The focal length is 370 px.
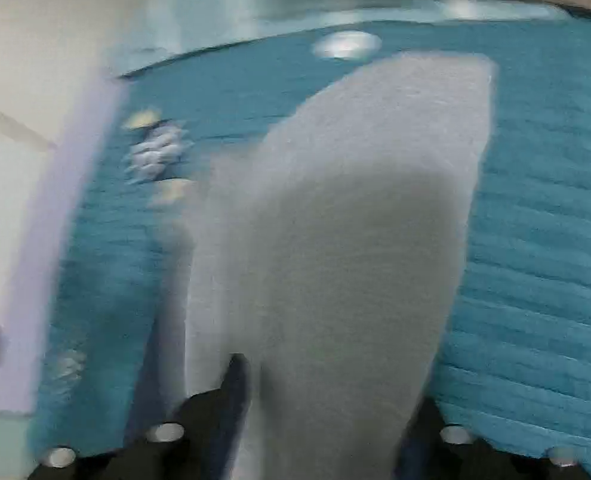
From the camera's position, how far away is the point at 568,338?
14.4 cm

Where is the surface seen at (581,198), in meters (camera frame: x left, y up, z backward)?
(-0.160, 0.028, -0.161)

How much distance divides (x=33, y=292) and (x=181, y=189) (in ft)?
0.795

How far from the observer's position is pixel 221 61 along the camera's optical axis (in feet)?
1.186

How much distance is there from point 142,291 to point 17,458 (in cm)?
33.1

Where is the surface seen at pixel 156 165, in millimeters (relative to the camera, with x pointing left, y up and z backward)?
(140, 77, -349)

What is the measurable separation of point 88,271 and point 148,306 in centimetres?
11.5

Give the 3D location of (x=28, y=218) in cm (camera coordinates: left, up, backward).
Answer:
(31.8, 3.3, -35.6)

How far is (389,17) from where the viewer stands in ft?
0.881

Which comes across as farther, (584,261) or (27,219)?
(27,219)

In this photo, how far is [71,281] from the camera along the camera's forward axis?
357mm

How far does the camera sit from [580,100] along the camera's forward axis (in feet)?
0.573

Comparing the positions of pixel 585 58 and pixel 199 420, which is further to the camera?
pixel 585 58

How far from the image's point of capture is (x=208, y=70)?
14.42 inches

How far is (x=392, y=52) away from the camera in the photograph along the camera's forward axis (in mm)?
260

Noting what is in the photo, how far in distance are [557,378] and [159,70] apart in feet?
1.650

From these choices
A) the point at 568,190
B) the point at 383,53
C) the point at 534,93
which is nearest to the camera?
the point at 568,190

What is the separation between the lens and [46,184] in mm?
371

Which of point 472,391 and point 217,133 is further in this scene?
point 217,133

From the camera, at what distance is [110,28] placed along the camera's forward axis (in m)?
0.405

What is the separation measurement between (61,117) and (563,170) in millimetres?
511

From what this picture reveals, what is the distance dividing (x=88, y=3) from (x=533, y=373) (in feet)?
1.980

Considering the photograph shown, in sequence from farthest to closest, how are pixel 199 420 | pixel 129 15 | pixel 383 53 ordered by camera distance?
pixel 129 15, pixel 383 53, pixel 199 420
